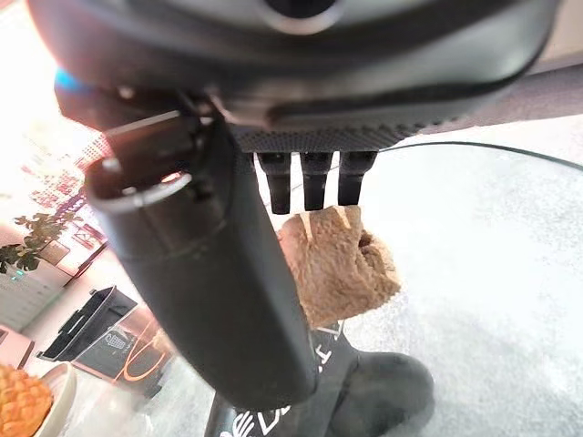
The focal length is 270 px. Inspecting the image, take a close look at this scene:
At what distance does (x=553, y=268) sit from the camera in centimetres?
47.9

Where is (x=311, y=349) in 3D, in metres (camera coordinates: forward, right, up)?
(0.114, 0.009, -0.051)

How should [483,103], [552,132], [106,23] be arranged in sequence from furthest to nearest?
[552,132] → [483,103] → [106,23]

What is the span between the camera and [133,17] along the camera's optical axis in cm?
4.0

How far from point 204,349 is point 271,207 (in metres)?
0.08

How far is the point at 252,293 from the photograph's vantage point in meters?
0.07

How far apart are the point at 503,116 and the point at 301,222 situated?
98.0cm

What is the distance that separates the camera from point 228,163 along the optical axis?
6.1cm

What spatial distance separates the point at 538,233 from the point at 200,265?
2.283ft

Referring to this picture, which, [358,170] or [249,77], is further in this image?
[358,170]

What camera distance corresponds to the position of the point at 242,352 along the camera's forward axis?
8.4 centimetres

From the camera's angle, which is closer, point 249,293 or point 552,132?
point 249,293

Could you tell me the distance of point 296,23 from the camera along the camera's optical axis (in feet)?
0.14

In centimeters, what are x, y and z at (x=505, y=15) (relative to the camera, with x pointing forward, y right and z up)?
(4.2, 3.3, 3.3)

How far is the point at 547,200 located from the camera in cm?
56.8

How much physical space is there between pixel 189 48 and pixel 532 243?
0.69m

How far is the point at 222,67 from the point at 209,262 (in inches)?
1.57

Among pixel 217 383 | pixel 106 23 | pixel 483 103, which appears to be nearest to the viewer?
pixel 106 23

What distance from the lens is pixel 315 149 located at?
78 mm

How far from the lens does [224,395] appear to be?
9.5cm

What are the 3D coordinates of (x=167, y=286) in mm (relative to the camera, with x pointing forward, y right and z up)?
(64, -29, -14)

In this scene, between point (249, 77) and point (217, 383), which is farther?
point (217, 383)

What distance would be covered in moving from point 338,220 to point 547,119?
2.898 ft
